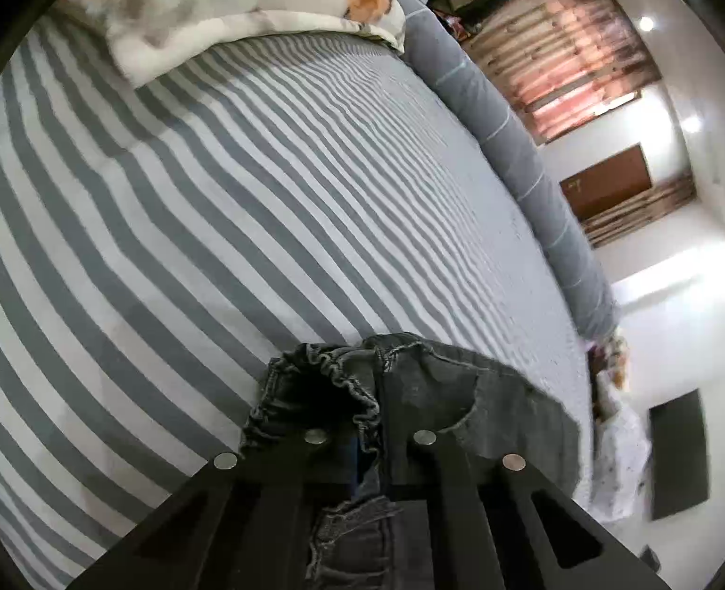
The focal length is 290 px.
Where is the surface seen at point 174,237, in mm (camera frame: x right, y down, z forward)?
(-70, -22, 91)

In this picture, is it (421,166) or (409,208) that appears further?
(421,166)

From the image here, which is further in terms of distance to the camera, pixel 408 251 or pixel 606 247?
pixel 606 247

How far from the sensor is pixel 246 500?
5.7 centimetres

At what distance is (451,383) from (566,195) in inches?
145.91

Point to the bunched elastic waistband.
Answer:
(347, 386)

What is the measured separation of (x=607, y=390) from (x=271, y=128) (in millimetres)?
2315

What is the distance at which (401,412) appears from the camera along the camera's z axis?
0.090 meters

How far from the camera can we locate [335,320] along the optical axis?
13.3cm

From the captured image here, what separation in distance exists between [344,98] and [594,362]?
2442 millimetres

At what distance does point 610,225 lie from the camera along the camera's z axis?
8.195 feet

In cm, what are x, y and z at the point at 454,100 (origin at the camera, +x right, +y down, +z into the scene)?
(22.0, -47.4, 56.4)

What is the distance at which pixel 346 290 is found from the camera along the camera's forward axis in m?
0.144

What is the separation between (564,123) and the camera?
2116 millimetres

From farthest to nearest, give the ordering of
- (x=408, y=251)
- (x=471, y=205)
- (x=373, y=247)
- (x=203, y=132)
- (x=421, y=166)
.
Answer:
(x=471, y=205) > (x=421, y=166) > (x=408, y=251) > (x=373, y=247) > (x=203, y=132)

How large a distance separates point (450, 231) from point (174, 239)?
0.229 metres

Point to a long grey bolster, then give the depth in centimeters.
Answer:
(516, 155), 62.1 centimeters

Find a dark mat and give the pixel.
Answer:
(677, 451)

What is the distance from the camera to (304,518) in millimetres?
50

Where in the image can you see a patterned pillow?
(234,18)

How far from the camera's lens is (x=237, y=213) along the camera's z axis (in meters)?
0.114
